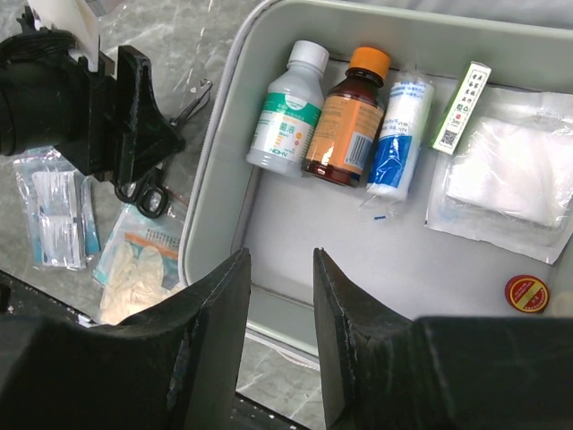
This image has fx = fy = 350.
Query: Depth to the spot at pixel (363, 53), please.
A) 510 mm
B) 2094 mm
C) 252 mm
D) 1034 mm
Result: C)
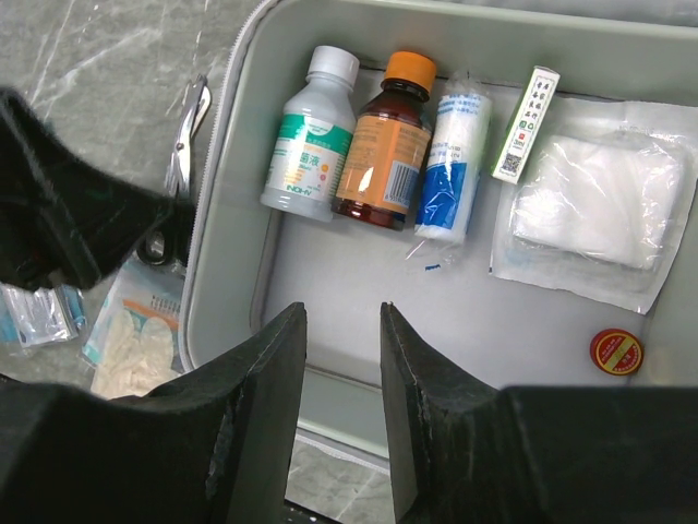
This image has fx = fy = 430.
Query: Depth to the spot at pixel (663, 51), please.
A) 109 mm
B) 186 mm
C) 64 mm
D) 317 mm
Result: B)
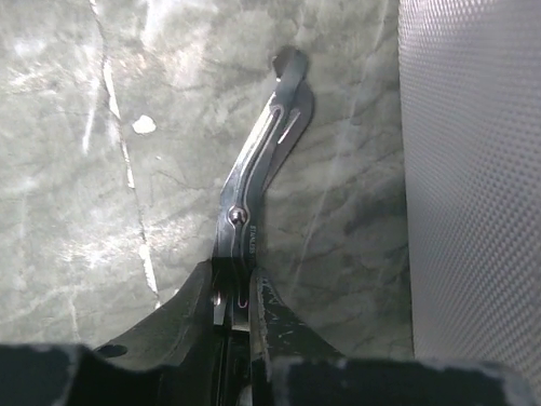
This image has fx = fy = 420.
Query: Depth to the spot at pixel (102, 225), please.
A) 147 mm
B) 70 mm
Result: A)
